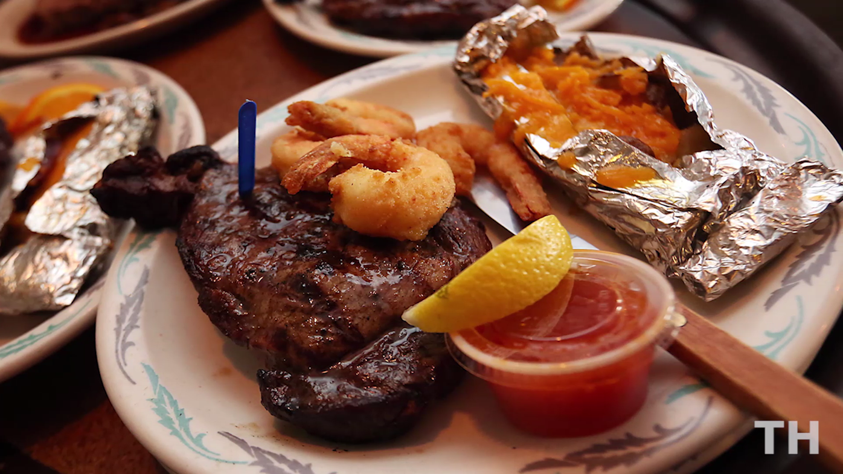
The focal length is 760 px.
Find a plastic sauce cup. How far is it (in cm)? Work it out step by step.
Position in the image: (576, 348)
Edges: (496, 397), (672, 289)
Apparent size = √((672 - 496)² + (397 - 289)²) = 206 px
Real size ≈ 6.2 cm
Depth = focal length × real size / apparent size = 760 × 6.2 / 206 = 22.9 cm
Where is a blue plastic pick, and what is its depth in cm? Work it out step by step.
Position in the image: (246, 147)
Edges: (244, 197), (248, 100)
Apparent size = √((248 - 244)² + (197 - 100)²) = 97 px
Real size ≈ 4.0 cm
Depth = focal length × real size / apparent size = 760 × 4.0 / 97 = 31.3 cm
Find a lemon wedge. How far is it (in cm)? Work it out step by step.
Position in the image: (499, 280)
Edges: (418, 327), (570, 238)
Apparent size = √((570 - 418)² + (327 - 238)²) = 176 px
Real size ≈ 5.4 cm
Depth = focal length × real size / apparent size = 760 × 5.4 / 176 = 23.3 cm
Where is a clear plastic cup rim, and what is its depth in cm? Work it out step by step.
Position in the image: (589, 363)
Edges: (470, 371), (675, 297)
Apparent size = √((675 - 470)² + (371 - 297)²) = 218 px
Real size ≈ 6.4 cm
Depth = focal length × real size / apparent size = 760 × 6.4 / 218 = 22.3 cm
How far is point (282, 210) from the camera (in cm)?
31.2
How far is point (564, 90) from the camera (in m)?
0.34
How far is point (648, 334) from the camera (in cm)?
21.9
